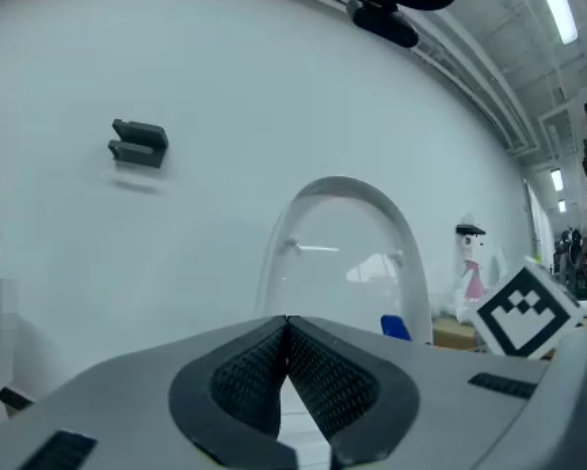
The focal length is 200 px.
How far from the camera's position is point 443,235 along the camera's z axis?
3.565ft

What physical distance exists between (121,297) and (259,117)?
2.685 ft

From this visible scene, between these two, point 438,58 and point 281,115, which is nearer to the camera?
point 281,115

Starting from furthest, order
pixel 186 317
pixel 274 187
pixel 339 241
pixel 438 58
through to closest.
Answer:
1. pixel 438 58
2. pixel 274 187
3. pixel 186 317
4. pixel 339 241

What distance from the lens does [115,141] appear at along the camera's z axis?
0.463m

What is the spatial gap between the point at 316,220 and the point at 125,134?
0.679 meters

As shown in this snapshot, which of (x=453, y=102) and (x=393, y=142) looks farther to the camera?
(x=453, y=102)

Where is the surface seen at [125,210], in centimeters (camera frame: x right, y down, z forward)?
(-53.5, -7.0, 53.3)

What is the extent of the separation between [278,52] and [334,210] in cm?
99.1

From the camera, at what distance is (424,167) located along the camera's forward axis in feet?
3.627

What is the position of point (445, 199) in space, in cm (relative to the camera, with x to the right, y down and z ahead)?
(98.2, -21.2, 114.6)

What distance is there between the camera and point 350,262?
0.445 m

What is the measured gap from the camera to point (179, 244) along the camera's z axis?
587mm

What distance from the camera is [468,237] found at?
111.1 cm

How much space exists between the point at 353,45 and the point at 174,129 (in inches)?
54.40

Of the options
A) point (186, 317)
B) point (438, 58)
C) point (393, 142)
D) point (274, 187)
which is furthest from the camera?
point (438, 58)

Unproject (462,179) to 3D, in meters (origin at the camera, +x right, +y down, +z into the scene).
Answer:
(1.315, -0.405, 1.299)

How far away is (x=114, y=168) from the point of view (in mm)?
528

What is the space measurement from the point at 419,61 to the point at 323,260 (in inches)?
92.21

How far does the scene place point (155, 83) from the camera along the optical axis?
0.599m

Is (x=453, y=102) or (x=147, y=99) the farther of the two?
(x=453, y=102)

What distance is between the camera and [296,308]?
0.383 meters

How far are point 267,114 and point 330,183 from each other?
515 mm
